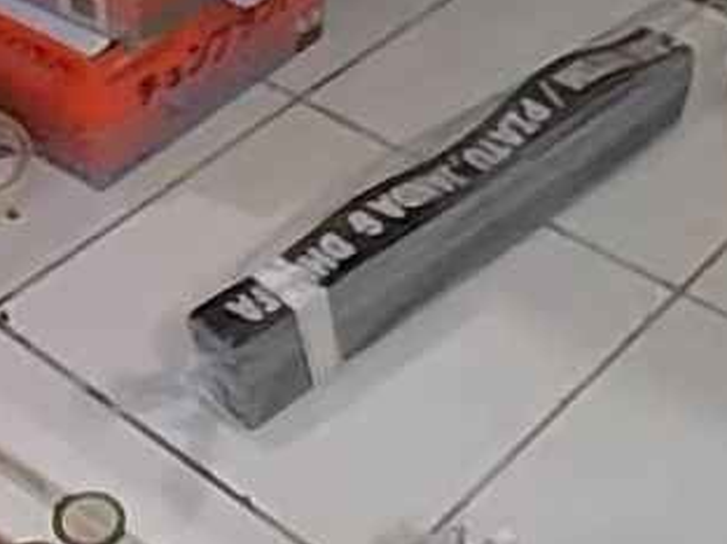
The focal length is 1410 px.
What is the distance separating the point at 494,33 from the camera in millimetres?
1111

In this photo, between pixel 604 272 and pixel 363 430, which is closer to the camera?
pixel 363 430

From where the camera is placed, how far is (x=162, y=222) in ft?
2.948

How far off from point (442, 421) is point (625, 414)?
0.332ft

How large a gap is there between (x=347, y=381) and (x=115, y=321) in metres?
0.141

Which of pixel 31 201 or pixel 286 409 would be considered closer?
pixel 286 409

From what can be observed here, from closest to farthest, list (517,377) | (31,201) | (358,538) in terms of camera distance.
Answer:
(358,538) → (517,377) → (31,201)

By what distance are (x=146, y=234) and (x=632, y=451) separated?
12.46 inches

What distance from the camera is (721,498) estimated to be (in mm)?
778

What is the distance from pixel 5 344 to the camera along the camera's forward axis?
83.1cm

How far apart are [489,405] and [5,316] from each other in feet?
0.963

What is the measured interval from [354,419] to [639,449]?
153mm

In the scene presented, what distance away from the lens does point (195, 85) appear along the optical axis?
96.1cm

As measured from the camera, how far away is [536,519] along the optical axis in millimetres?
762

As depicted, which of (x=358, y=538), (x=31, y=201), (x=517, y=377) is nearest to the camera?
(x=358, y=538)

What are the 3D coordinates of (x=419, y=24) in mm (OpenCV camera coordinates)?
(40, -190, 1103)

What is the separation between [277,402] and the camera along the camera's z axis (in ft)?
2.633

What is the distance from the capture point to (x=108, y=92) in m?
0.906

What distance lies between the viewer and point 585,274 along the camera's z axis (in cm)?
90.0

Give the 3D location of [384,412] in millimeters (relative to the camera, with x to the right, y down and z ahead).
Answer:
(10, 79, 811)

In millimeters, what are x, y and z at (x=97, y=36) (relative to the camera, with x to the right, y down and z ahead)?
(-173, -154, 901)

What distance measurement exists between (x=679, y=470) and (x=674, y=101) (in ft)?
0.952

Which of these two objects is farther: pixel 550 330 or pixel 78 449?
pixel 550 330
